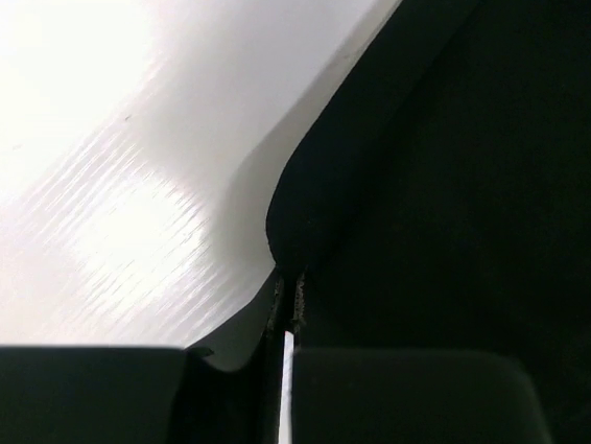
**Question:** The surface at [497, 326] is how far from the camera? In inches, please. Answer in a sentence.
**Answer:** Seen from the camera, the surface at [497, 326] lies at a depth of 7.3 in.

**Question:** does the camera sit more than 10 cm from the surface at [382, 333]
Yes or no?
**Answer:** Yes

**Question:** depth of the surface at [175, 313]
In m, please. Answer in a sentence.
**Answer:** The surface at [175, 313] sits 0.160 m from the camera.

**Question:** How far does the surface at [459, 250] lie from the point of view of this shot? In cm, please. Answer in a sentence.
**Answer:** The depth of the surface at [459, 250] is 17.1 cm.

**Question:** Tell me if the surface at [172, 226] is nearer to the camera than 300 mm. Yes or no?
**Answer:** Yes

